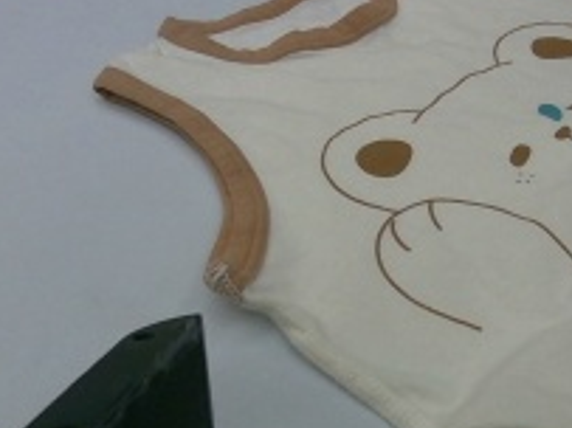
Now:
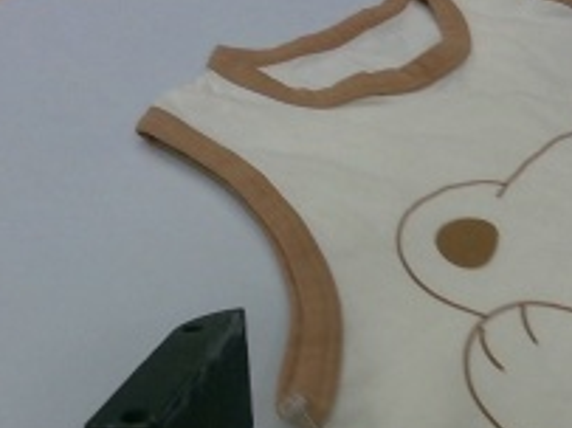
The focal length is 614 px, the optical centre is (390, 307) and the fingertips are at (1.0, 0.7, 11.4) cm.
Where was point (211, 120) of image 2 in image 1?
[160, 75]
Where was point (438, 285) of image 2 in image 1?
[356, 191]
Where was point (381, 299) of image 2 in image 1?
[305, 203]
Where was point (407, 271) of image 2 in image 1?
[329, 181]
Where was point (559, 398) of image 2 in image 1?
[458, 269]
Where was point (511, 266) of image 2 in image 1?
[422, 173]
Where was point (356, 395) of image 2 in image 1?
[278, 274]
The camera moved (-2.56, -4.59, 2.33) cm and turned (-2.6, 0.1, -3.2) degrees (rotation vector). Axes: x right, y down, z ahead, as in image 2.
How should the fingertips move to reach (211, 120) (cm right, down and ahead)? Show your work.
In image 1: (160, 75)
Lens distortion: small
Without the rotation = (160, 75) rotated by (2.6, -0.1, 3.2) degrees = (169, 30)
Shift in y = 30 - 120 = -90 px
Pixels from centre = 30 - 307 = -277 px
Depth = (focal length × move down - pixels from centre × move ahead) / shift = (614 × (-4.59) - (-277) × 2.33) / (-90) = (-2818.26 - (-645.41)) / (-90) = -2172.85 / (-90) = 24.1 cm
Right of the camera = (x - centre x) × depth / focal length = (211 - 390) × 24.1 / 614 = -7.0 cm
Down from the camera = (y - centre y) × depth / focal length = (120 - 307) × 24.1 / 614 = -7.3 cm
From the fingertips = (right, down, depth) - fingertips = (-7.0, -7.3, 24.1) - (1.0, 0.7, 11.4) = (-8.0, -8.0, 12.7) cm
If I closed now, would that point be between the fingertips? no
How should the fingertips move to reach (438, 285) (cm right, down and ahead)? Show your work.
In image 1: (356, 191)
Lens distortion: small
Without the rotation = (356, 191) rotated by (2.6, -0.1, 3.2) degrees = (362, 160)
Shift in y = 160 - 285 = -125 px
Pixels from centre = 160 - 307 = -147 px
Depth = (focal length × move down - pixels from centre × move ahead) / shift = (614 × (-4.59) - (-147) × 2.33) / (-125) = (-2818.26 - (-342.51)) / (-125) = -2475.75 / (-125) = 19.8 cm
Right of the camera = (x - centre x) × depth / focal length = (438 - 390) × 19.8 / 614 = 1.5 cm
Down from the camera = (y - centre y) × depth / focal length = (285 - 307) × 19.8 / 614 = -0.7 cm
From the fingertips = (right, down, depth) - fingertips = (1.5, -0.7, 19.8) - (1.0, 0.7, 11.4) = (0.5, -1.4, 8.4) cm
If I closed now, would that point be between the fingertips? no
